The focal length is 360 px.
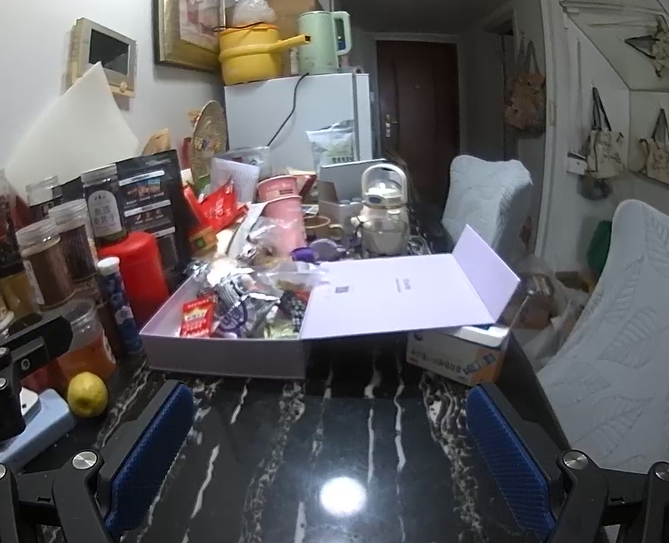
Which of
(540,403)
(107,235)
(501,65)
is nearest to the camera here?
(540,403)

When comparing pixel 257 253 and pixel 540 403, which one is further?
pixel 257 253

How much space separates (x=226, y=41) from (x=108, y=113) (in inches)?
24.50

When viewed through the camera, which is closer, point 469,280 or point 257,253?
point 469,280

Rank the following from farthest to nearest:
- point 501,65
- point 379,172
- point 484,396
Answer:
point 501,65 → point 379,172 → point 484,396

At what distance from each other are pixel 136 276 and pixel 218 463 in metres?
0.304

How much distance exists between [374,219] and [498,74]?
3.044 meters

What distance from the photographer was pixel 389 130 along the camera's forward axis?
3756 millimetres

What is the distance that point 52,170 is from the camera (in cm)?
47.9

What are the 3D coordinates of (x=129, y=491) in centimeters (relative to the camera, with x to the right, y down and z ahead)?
(-5.1, 5.5, 6.7)

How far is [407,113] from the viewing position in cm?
366.6

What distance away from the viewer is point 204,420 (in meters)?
0.361

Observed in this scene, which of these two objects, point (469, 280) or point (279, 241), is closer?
point (469, 280)

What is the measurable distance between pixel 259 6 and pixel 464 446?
1.274 metres

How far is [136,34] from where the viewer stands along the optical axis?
0.688 metres

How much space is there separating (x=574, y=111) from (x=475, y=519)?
2.156 meters

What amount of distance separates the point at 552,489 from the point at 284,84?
127.9 cm

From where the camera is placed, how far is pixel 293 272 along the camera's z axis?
51.4 centimetres

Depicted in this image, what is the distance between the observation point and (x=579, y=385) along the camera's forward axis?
1.673 ft

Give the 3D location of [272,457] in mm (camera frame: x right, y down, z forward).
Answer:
(-60, 182, 317)

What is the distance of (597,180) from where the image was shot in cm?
168.5

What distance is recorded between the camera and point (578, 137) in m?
1.634

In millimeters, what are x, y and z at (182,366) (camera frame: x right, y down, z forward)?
(-201, 125, 436)
